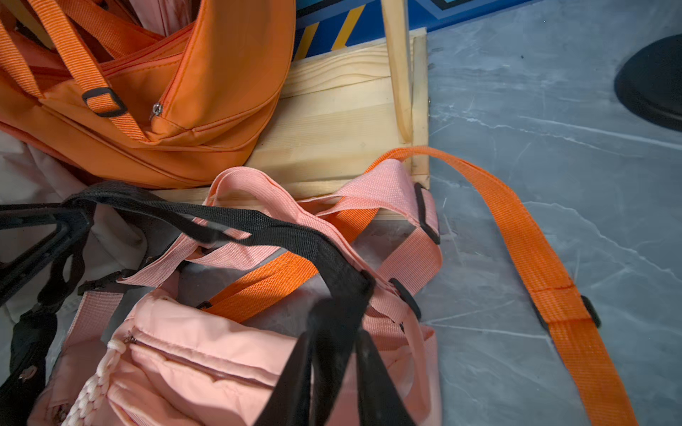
### The distance from the gripper fingertips to the orange strap at 555,295 is what? Roughly is fine.
about 17 cm

